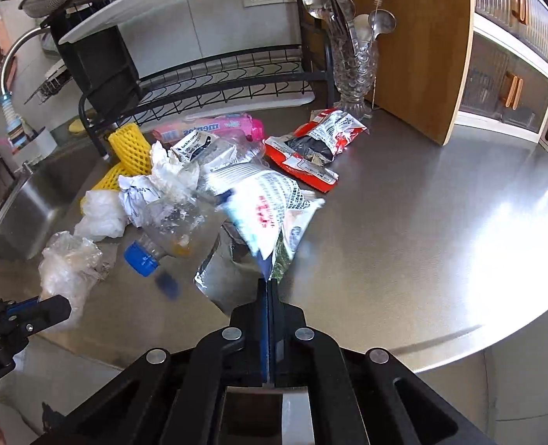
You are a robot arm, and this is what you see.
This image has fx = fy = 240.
Locate a printed foil wrapper and estimate the distance from the camera (cm). If it isn't there, say "NOT_FOUND". 264,213, 11.4 cm
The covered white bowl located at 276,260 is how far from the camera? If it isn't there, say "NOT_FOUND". NOT_FOUND
